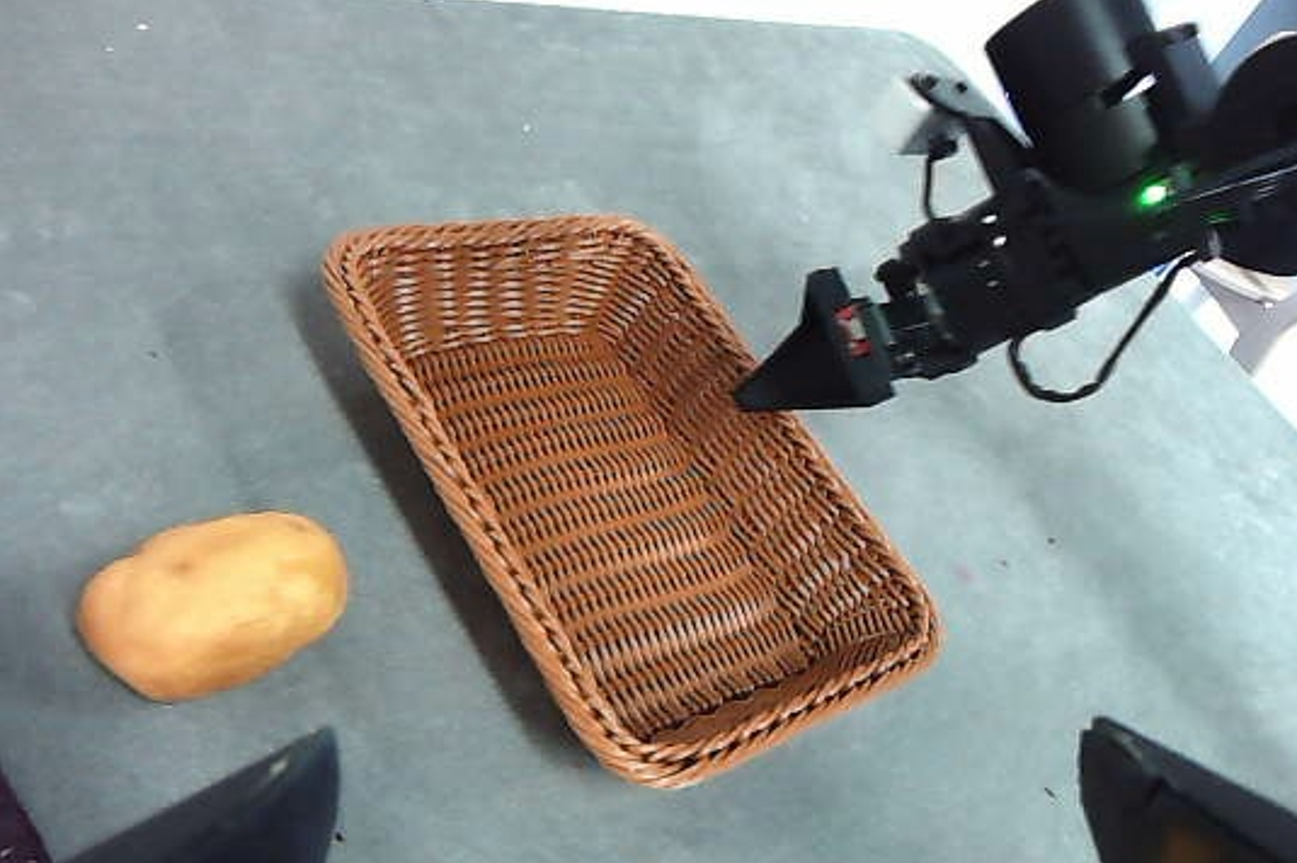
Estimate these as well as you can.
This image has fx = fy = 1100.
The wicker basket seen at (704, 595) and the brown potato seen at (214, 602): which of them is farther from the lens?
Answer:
The wicker basket.
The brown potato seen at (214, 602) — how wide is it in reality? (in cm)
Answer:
6.1 cm.
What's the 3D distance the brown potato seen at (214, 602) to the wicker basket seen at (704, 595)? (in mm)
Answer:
230 mm.
